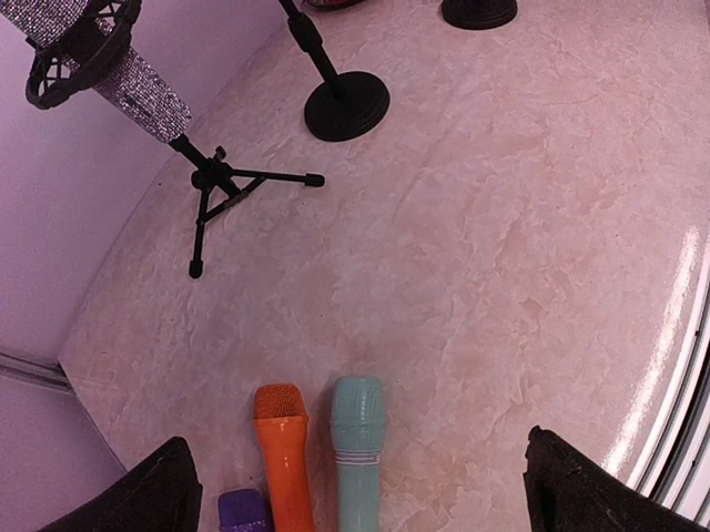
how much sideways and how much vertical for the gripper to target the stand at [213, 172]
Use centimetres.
left 15.4, up 0.4
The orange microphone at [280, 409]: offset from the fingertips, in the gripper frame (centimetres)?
left 6.3, down 15.2, forward 16.0
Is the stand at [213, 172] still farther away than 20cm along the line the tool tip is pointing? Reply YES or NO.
YES.
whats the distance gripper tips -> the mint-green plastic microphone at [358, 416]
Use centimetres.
20.3
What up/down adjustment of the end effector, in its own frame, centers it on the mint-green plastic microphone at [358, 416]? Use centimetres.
down 14.2
